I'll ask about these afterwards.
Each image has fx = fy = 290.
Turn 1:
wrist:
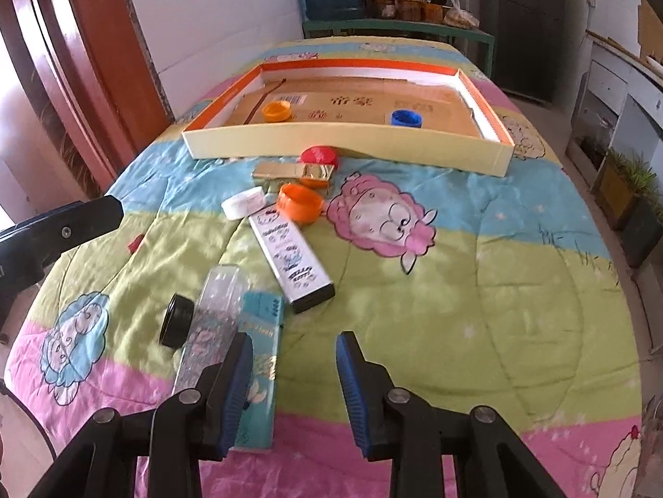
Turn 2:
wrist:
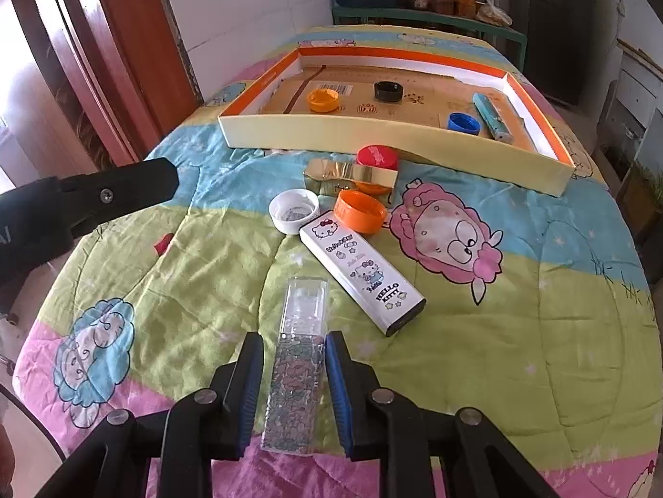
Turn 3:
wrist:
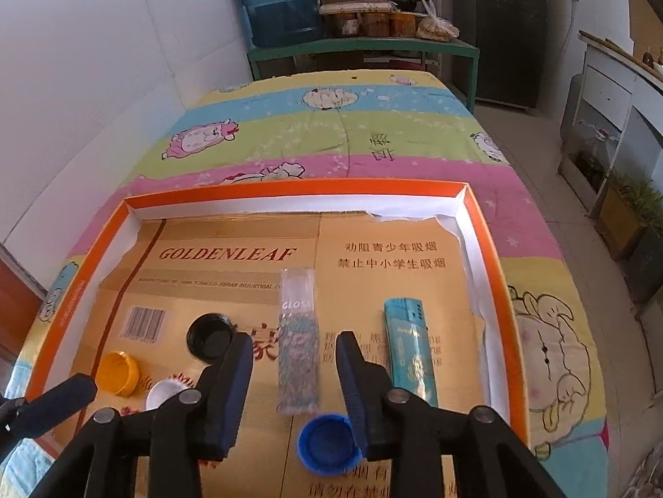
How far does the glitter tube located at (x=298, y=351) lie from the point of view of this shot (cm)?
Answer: 14.0 cm
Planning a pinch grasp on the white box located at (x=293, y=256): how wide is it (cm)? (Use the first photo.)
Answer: 2.5 cm
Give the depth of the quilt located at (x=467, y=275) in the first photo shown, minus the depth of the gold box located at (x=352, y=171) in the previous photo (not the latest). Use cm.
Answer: -2.7 cm
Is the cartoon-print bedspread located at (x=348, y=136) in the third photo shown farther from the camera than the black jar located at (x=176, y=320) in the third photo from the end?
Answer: Yes
